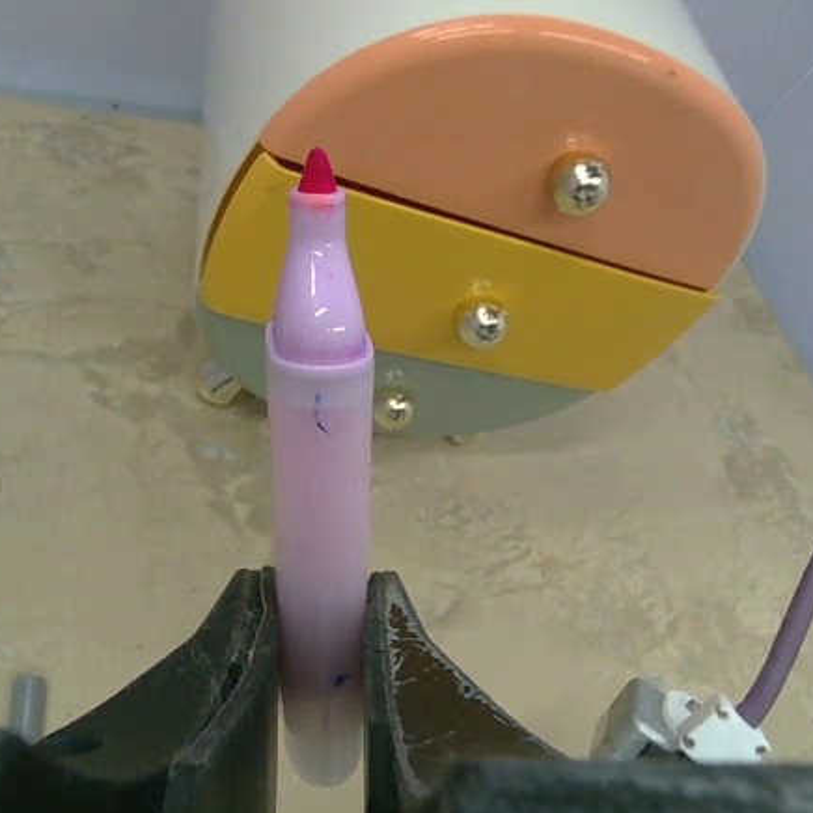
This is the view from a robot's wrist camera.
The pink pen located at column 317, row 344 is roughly 1.4 cm across.
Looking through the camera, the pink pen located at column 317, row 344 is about 10.3 cm away.
